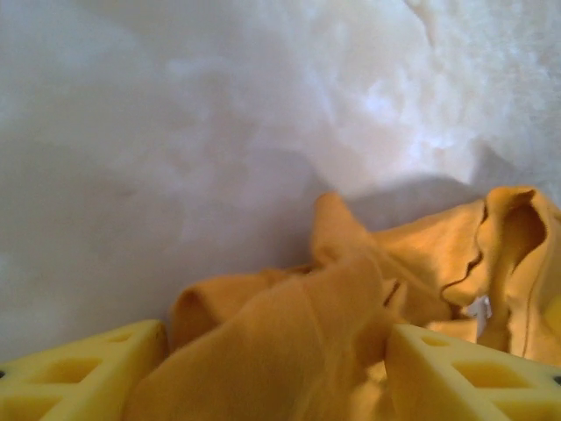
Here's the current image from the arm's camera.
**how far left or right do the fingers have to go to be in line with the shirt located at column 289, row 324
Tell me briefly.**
For the shirt located at column 289, row 324: 3 mm to the right.

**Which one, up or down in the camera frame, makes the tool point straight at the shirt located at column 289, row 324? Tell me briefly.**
Up, in the camera frame.

